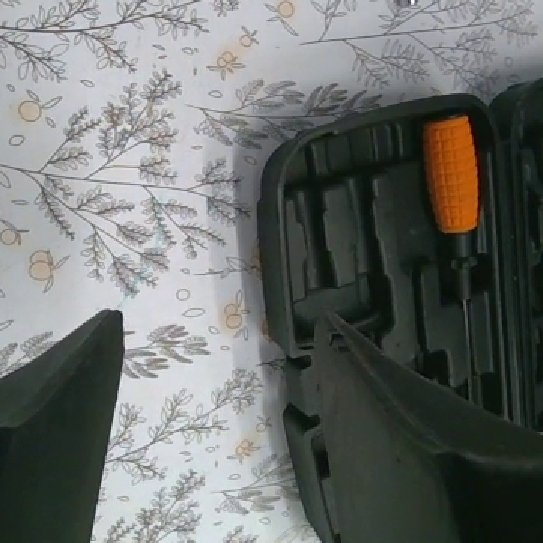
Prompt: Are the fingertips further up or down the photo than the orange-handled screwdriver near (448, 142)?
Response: down

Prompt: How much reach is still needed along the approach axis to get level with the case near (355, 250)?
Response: 10.8 centimeters

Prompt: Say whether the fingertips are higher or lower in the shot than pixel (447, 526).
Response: higher

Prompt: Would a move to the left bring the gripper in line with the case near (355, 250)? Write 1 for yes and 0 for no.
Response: 0

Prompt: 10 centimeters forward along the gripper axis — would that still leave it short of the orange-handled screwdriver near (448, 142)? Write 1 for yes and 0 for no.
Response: 1

